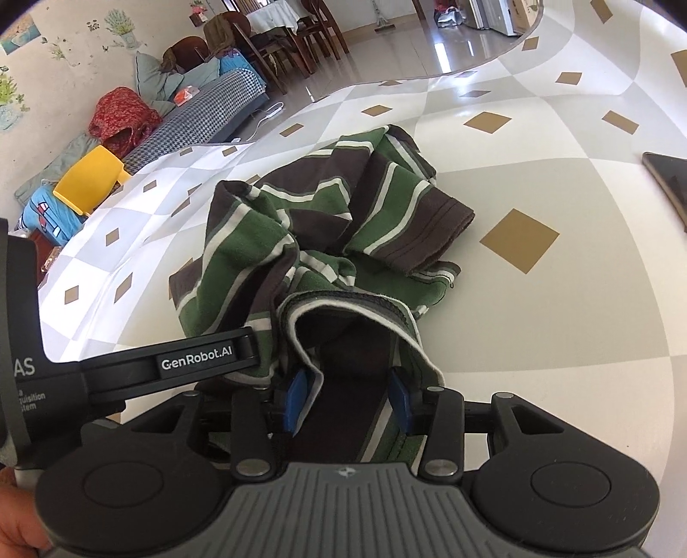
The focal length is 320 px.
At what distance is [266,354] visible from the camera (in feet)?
0.455

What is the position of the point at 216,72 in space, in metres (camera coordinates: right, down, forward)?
(-0.859, -1.500, 1.613)

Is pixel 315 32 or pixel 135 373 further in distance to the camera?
pixel 315 32

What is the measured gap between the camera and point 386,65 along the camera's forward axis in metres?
1.742

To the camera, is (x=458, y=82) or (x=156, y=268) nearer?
(x=156, y=268)

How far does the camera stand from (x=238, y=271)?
15.9 cm

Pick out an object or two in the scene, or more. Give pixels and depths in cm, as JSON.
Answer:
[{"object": "shirt", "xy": [344, 223], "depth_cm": 20.0}, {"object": "looped hem", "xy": [344, 301], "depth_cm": 12.6}]

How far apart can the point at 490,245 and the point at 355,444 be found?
6.01 inches

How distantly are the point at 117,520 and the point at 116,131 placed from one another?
1.635 m

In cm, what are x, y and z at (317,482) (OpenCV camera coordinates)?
(-0.5, 3.5, 5.3)

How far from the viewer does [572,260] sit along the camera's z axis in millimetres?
164

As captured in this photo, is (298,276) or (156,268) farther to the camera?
(156,268)

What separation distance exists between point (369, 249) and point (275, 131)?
524 mm

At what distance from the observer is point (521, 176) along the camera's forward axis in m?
0.224

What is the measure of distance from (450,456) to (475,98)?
511 mm

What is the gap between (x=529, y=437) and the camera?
61 mm

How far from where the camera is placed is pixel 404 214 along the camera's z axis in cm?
20.9

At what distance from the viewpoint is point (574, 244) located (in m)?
0.169
